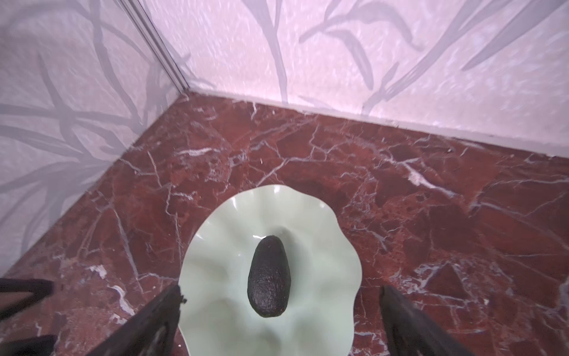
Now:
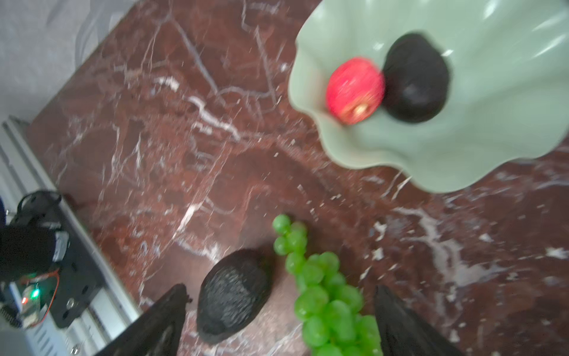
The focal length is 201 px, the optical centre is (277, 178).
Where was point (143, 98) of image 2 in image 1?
[72, 288]
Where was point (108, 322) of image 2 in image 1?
out of view
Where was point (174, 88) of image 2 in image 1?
[102, 276]
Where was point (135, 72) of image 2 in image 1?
[71, 261]
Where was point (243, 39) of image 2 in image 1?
[164, 224]
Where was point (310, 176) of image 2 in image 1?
out of view
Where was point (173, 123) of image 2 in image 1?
[94, 317]
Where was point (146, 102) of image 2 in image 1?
[74, 293]
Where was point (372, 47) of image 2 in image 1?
[252, 235]
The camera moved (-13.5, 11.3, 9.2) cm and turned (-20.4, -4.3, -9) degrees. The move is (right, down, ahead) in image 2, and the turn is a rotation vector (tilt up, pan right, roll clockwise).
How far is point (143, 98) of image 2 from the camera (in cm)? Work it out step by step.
In image 1: (72, 288)
Lens distortion: small, but non-square pixels can throw off triangulation
Estimated depth ≈ 33.1 cm
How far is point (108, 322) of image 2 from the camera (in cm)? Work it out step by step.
In image 1: out of view, so can't triangulate
Estimated depth ≈ 24.3 cm
